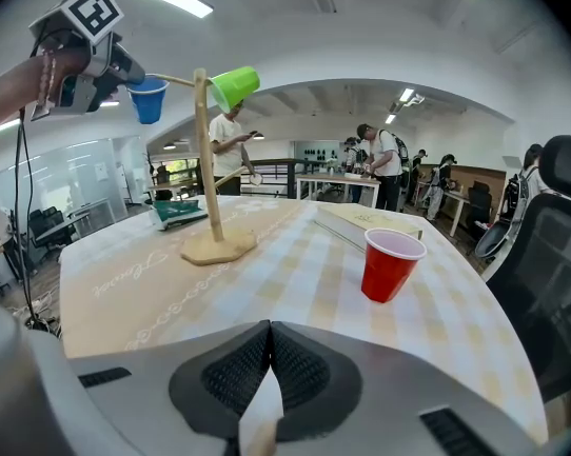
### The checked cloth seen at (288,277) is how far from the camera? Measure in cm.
approximately 23.1 cm

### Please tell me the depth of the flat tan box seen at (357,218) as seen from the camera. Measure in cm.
approximately 34.1 cm

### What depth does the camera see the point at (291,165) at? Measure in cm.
approximately 265.7 cm

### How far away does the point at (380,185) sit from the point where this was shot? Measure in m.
approximately 2.108 m

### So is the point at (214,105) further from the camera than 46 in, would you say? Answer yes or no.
yes

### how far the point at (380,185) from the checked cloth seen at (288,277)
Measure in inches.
approximately 94.9 in

